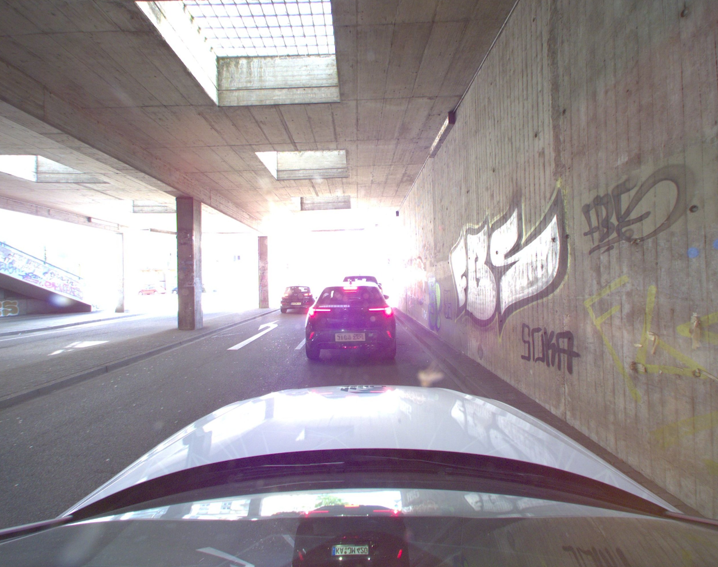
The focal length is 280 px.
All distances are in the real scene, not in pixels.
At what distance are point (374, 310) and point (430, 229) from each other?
3605mm

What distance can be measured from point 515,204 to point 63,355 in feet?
28.4

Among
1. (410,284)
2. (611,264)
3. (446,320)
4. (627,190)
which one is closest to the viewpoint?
(627,190)

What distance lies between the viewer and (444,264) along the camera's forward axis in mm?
6545

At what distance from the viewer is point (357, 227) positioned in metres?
17.3

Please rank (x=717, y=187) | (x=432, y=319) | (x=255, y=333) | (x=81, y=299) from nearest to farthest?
(x=717, y=187)
(x=432, y=319)
(x=255, y=333)
(x=81, y=299)

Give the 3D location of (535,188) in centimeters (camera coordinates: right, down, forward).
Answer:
(202, -107, 314)

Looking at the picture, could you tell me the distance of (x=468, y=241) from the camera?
5.15 metres

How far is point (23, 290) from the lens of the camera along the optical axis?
13.5m

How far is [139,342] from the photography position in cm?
674

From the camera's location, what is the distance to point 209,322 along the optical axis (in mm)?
10181

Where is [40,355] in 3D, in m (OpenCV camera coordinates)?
(-7.08, 1.57, 6.22)

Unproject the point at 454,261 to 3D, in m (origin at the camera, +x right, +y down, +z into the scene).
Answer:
(2.01, -0.46, 5.85)

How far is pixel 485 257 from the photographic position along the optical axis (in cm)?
444

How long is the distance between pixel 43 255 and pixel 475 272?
21470 millimetres

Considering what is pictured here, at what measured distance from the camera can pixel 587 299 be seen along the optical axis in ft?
8.14

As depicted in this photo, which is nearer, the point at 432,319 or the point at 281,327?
the point at 432,319

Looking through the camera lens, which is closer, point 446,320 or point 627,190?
point 627,190

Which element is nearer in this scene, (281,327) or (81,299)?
(281,327)

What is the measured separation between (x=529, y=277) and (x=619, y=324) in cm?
120

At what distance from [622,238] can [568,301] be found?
78 cm

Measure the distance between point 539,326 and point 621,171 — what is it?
169 cm

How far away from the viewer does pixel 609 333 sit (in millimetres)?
2265
